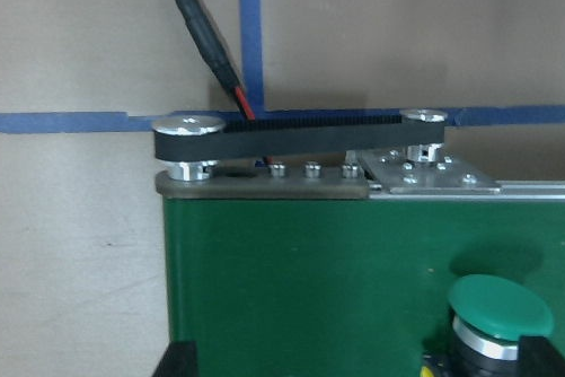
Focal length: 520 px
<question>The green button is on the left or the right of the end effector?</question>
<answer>The green button lies to the gripper's right.</answer>
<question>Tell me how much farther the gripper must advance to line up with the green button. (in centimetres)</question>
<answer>The green button lies ahead of the gripper tips, along the gripper axis, by 4.4 cm.</answer>
